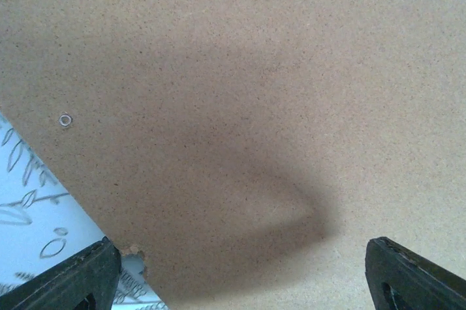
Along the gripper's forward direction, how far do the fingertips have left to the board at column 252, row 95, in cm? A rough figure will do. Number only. 4
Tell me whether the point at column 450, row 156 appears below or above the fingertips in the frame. above
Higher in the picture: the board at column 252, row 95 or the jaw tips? the board at column 252, row 95
